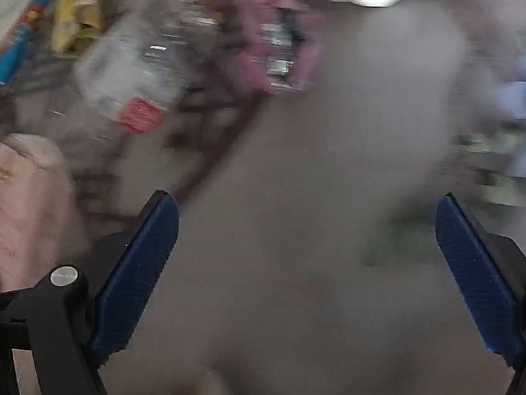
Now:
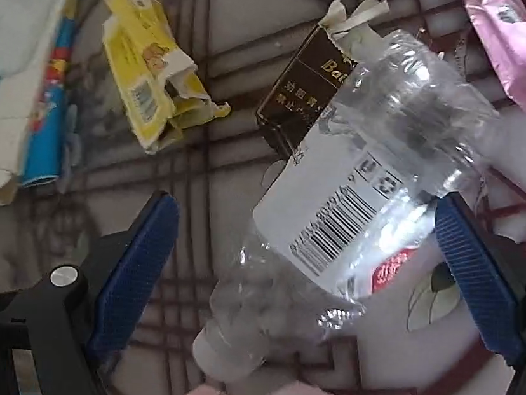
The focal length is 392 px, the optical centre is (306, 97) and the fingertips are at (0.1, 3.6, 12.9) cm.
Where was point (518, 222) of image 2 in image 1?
[227, 113]
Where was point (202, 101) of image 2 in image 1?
[95, 29]
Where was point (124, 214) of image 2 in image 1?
[35, 103]
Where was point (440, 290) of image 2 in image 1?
[167, 148]
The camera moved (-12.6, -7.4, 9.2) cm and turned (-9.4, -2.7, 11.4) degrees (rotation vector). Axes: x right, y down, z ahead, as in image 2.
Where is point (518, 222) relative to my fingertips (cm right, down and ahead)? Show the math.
Match in image 1: (227, 113)
Lens distortion: too large to triangulate
Depth ≈ 14.1 cm
Right of the camera ≈ 8.9 cm
Down from the camera ≈ 5.3 cm
From the fingertips = (right, down, depth) - fingertips = (8.9, 5.3, 14.1) - (0.1, 3.6, 12.9) = (8.8, 1.7, 1.2) cm
Is that point where the fingertips would close? no
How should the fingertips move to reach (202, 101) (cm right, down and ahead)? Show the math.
Match in image 1: (95, 29)
Lens distortion: too large to triangulate
Depth ≈ 21.3 cm
Right of the camera = (x - centre x) * depth / focal length = (202 - 306) * 21.3 / 392 = -5.7 cm
Down from the camera = (y - centre y) * depth / focal length = (101 - 97) * 21.3 / 392 = 0.2 cm
From the fingertips = (right, down, depth) - fingertips = (-5.7, 0.2, 21.3) - (0.1, 3.6, 12.9) = (-5.8, -3.4, 8.4) cm
Is that point where the fingertips would close? no
